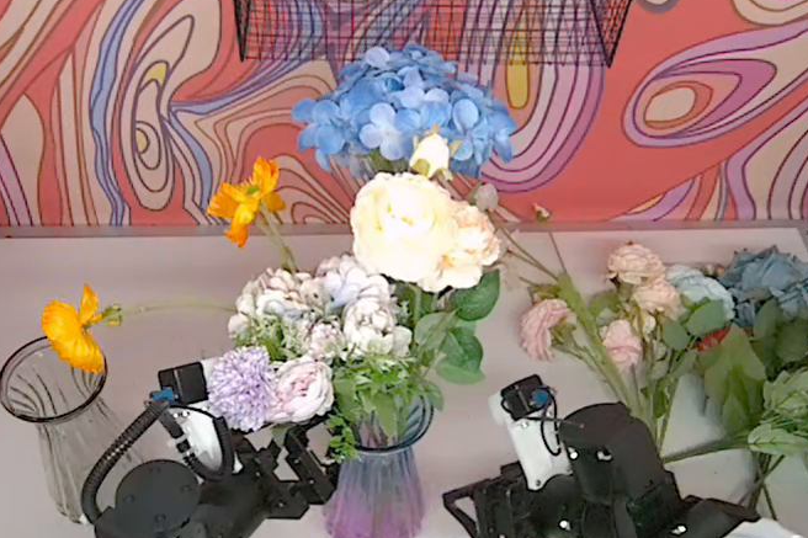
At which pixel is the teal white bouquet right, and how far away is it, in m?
(806, 367), 0.980 m
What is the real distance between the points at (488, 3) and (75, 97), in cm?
51.6
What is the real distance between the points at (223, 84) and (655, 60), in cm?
52.9
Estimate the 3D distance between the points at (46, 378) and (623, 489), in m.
0.53
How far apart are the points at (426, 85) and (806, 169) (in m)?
0.78
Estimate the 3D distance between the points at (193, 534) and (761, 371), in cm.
71.5
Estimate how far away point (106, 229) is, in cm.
127.2
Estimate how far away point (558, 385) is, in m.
1.08
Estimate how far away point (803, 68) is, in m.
1.12
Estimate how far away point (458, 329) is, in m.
0.75
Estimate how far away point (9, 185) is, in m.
1.22
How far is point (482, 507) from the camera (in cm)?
78.2
